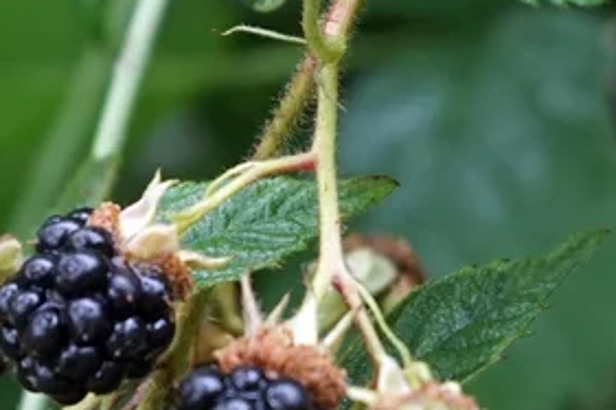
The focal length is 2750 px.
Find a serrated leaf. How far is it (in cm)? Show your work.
Location: (481, 310)
Endpoints: (354, 378), (606, 233)
Size in pixels = sqrt((606 - 354)^2 + (378 - 233)^2) = 291 px
Real size: about 3.3 cm
Depth = focal length * real size / size in pixels = 2750 * 3.3 / 291 = 31.2 cm
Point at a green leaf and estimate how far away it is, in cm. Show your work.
Location: (264, 222)
Endpoints: (183, 240), (393, 187)
Size in pixels = sqrt((393 - 183)^2 + (240 - 187)^2) = 217 px
Real size: about 2.4 cm
Depth = focal length * real size / size in pixels = 2750 * 2.4 / 217 = 30.4 cm
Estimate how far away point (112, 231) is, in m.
0.28
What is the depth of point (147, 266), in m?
0.28
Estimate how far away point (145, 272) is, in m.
0.28
